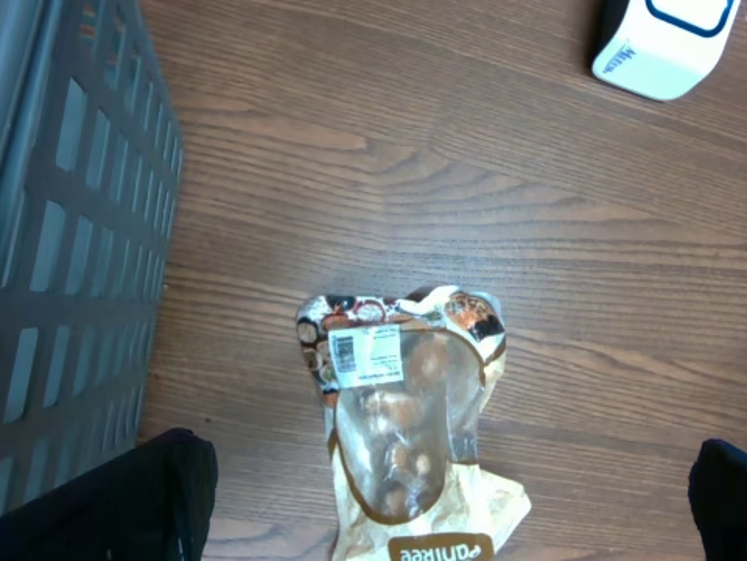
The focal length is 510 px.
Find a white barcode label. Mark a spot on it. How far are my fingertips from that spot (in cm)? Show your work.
Where the fingertips would meet: pixel (444, 461), depth: about 9.5 cm
White barcode label: pixel (364, 348), depth: about 34.1 cm
Forward = object depth - fingertip depth = 34.1 - 9.5 = 24.6 cm
Right of the fingertips: about -5.6 cm
Down from the fingertips: about 1.1 cm
Total distance = sqrt(forward^2 + right^2 + down^2) = sqrt(24.6^2 + (-5.6)^2 + 1.1^2) = 25.3 cm
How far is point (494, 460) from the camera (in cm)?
39.0
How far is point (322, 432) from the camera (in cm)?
36.0
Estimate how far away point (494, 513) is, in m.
0.370
